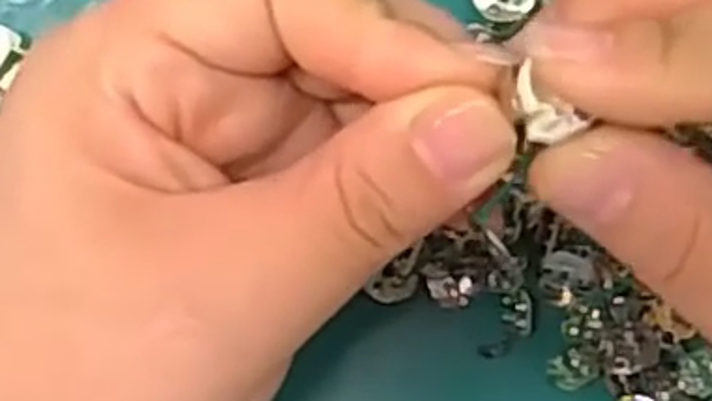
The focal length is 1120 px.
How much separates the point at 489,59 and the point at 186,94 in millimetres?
46

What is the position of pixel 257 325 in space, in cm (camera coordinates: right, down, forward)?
(-1.4, 1.8, 16.7)

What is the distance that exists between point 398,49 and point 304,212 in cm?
2.8

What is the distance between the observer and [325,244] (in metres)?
0.169

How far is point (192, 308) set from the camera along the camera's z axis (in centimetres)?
16.6

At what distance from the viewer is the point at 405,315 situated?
39.5 centimetres

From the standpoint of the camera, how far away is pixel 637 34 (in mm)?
158

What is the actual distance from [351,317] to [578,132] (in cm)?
23.3

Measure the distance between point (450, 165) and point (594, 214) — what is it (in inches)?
0.93

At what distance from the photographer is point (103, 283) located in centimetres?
16.8

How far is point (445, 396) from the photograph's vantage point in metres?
0.401

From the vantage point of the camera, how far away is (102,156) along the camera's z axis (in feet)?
0.567

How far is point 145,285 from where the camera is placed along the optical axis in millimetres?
168

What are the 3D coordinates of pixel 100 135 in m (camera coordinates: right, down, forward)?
(-0.037, -0.010, 0.173)

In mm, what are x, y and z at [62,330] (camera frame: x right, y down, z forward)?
(-42, 19, 169)

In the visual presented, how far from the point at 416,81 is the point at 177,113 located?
0.037m

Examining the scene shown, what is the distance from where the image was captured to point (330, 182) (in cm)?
17.1
